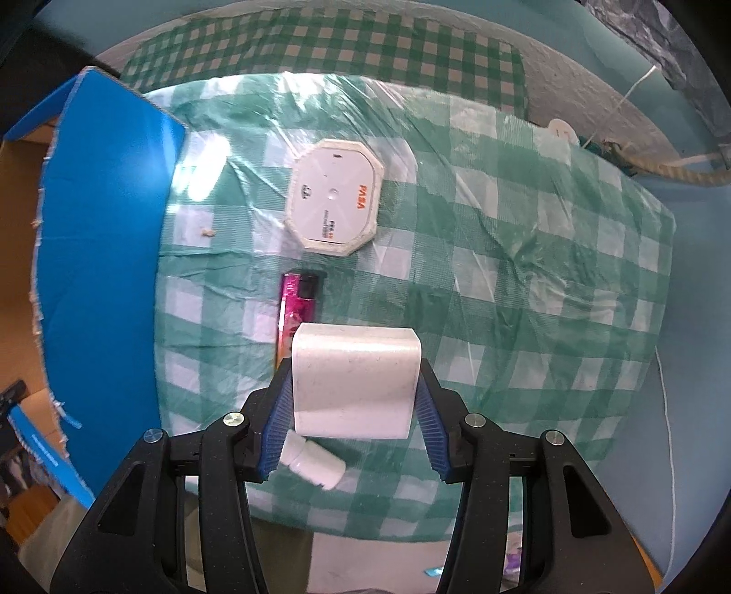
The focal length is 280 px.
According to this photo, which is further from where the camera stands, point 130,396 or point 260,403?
point 130,396

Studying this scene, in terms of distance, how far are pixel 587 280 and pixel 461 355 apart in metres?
0.122

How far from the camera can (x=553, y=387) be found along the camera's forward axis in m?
0.176

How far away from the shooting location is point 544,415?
0.588 feet

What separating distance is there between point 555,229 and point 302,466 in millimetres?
244

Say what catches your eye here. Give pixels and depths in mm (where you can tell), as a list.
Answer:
- rope (676,172)
- white block (357,379): 111 mm
- white octagonal box (336,197): 149 mm
- pink lighter (297,306): 167 mm
- small white bottle (315,464): 168 mm

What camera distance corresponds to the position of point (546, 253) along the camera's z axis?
6.44 inches

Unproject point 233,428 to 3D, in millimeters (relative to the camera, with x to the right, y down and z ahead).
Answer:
(-35, 39, 71)

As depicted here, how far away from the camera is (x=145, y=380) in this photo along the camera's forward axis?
0.575 ft

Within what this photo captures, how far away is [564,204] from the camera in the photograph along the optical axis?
0.516 feet

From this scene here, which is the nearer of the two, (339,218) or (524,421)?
(339,218)

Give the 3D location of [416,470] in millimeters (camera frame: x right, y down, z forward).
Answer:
(50, 139, 190)

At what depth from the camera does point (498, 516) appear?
4.0 centimetres

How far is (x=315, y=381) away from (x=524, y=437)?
8.2cm

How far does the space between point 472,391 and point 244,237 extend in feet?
0.620

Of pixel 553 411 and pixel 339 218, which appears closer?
pixel 339 218

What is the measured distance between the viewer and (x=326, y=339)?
0.370 ft

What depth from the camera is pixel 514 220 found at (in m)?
0.163
